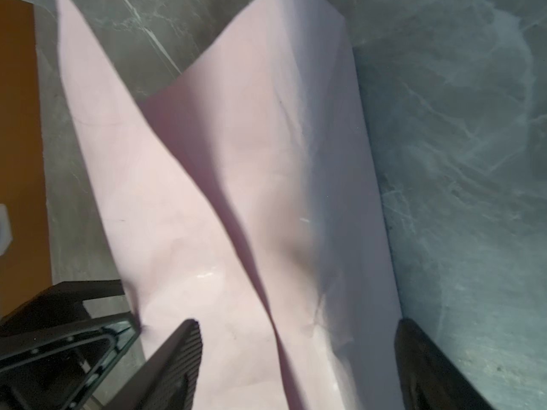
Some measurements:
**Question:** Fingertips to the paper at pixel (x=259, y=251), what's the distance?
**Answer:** 1.5 in.

